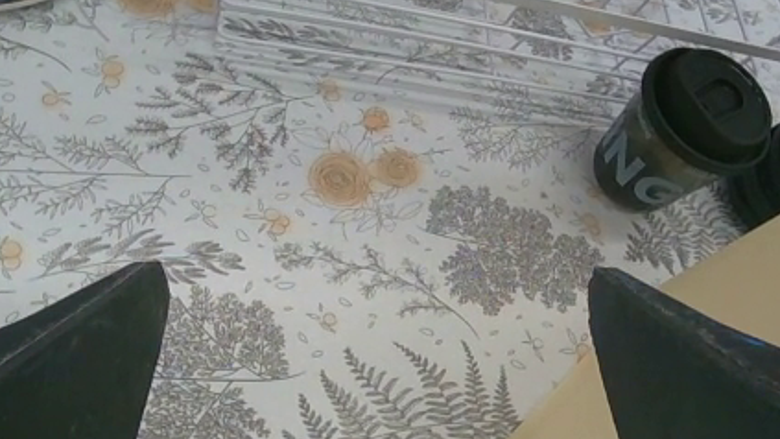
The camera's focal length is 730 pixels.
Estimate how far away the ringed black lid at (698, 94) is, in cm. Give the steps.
Actual span: about 8.6 cm
Endpoints: (669, 50), (746, 165)
Span in pixels = sqrt((746 - 669)^2 + (165 - 50)^2) = 138 px
Depth = focal length * actual span / span in pixels = 730 * 8.6 / 138 = 45.5 cm
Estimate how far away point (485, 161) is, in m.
0.502
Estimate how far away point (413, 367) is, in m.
0.416
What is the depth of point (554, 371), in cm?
44.1
